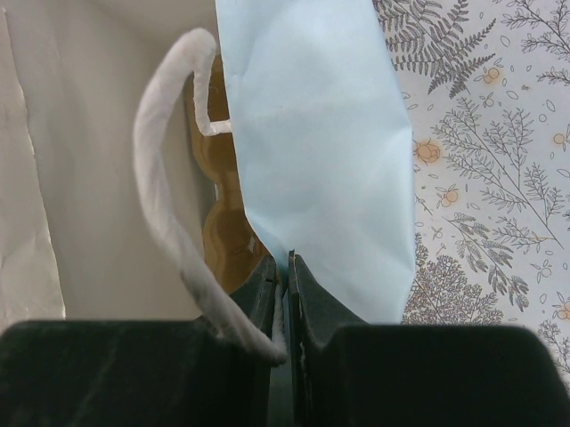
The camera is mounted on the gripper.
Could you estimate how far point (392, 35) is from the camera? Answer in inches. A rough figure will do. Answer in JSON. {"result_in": 12}
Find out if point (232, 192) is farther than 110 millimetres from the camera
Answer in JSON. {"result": true}
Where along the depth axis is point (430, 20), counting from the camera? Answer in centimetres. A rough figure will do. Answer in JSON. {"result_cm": 30}
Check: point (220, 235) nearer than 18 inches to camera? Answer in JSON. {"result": true}
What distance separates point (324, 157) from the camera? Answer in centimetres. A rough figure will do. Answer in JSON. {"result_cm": 15}
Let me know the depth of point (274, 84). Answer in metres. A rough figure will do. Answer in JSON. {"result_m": 0.14}
